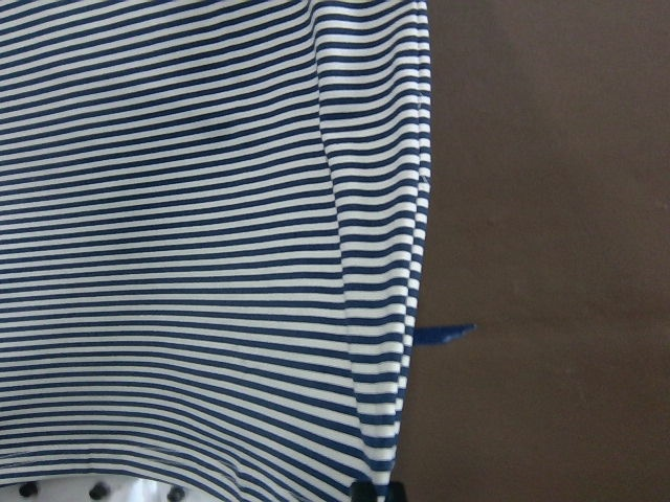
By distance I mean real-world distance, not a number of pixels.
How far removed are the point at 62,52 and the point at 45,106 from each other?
28 millimetres

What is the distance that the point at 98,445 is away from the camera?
0.753ft

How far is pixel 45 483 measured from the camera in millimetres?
235

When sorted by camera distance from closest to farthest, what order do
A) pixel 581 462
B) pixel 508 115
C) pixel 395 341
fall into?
pixel 395 341 < pixel 508 115 < pixel 581 462

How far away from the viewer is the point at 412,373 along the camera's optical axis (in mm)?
265

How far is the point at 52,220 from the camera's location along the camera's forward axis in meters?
0.243

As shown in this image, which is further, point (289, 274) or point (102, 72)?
point (102, 72)

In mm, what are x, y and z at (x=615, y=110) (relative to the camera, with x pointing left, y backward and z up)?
(-126, -218, 63)

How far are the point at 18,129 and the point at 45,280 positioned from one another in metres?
0.078

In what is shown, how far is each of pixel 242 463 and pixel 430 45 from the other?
0.207 metres

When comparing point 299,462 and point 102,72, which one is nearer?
point 299,462

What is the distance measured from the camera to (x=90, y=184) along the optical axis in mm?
240

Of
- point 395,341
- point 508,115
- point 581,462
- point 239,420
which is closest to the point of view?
point 395,341

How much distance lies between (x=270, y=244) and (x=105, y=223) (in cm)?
8.9

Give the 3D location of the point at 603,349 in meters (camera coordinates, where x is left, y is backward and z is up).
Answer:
(-0.132, -0.238, -0.050)

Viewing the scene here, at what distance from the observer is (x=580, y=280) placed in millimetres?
235

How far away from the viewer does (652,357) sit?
0.766 feet

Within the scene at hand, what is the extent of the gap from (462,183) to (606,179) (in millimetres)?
65

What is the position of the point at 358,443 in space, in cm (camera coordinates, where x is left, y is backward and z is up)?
(-0.8, -16.7, -6.7)

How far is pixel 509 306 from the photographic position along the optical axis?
246 mm

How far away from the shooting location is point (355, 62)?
196 millimetres

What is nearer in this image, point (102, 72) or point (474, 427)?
point (102, 72)

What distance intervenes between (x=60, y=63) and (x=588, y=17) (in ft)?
0.817
